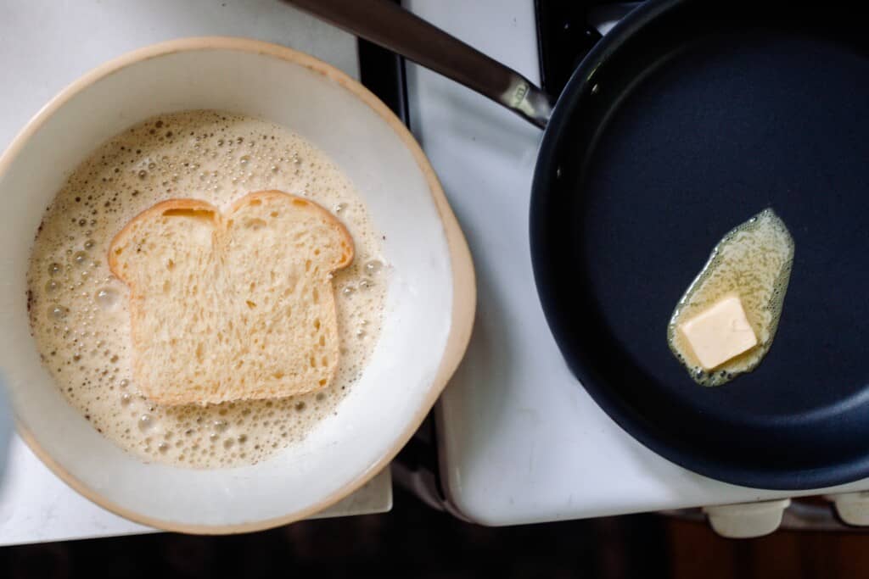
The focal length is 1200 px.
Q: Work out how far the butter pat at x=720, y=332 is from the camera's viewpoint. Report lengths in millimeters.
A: 610 millimeters
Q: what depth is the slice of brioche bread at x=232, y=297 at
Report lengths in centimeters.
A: 59.8 centimeters
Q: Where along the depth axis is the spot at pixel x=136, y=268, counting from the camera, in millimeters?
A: 590 millimeters
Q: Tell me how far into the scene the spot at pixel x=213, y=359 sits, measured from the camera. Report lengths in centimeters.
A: 59.5 centimeters
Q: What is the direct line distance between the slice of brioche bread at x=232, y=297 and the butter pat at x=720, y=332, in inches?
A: 9.7 inches
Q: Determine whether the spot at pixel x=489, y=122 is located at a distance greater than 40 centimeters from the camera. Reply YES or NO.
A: YES
